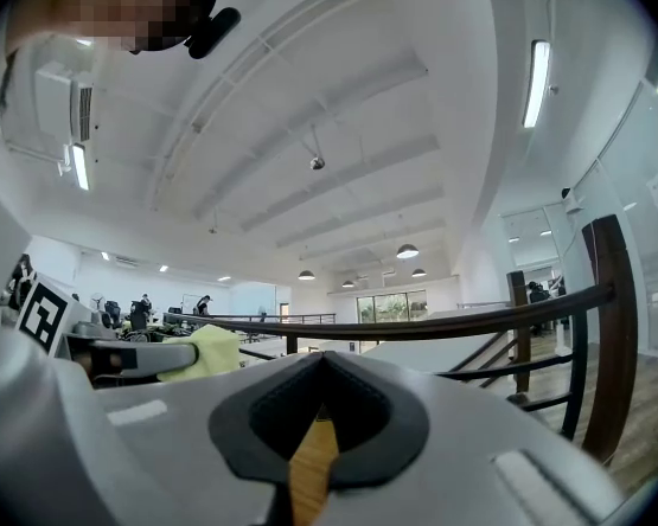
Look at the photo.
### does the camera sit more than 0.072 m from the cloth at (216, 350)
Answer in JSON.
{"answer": true}

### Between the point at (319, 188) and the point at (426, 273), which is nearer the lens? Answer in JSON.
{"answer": "point at (319, 188)"}

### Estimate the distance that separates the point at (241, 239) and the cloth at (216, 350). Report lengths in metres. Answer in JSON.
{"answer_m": 5.74}

